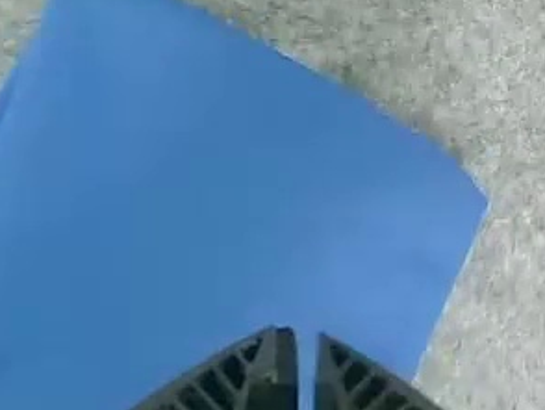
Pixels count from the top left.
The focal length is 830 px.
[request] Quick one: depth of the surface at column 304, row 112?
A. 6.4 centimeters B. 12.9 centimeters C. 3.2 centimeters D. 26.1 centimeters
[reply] D
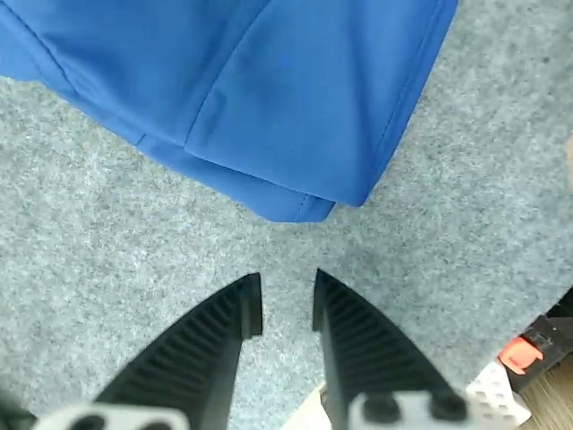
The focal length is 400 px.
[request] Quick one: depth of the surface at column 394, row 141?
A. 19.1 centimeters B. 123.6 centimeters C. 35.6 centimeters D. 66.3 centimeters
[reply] A
